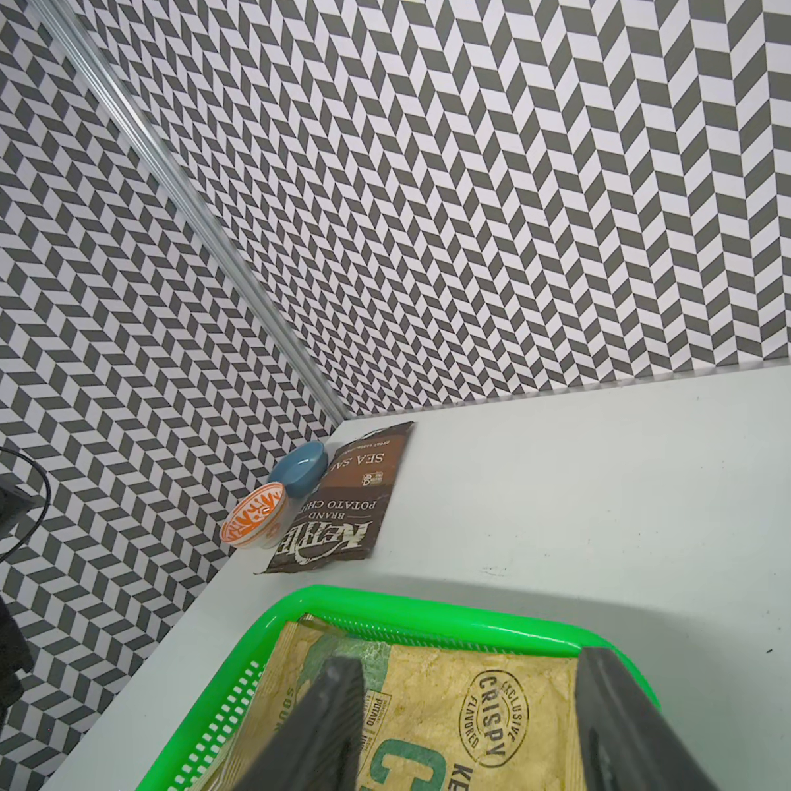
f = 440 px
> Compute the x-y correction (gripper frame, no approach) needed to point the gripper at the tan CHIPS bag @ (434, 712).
In gripper coordinates, pointing the fingers straight at the tan CHIPS bag @ (434, 712) calls for a shift of 4 mm to the left and 187 mm down.
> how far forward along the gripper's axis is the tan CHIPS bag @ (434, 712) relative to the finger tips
Projected onto the approach axis, the distance from the fingertips to the tan CHIPS bag @ (434, 712) comes to 103 mm.
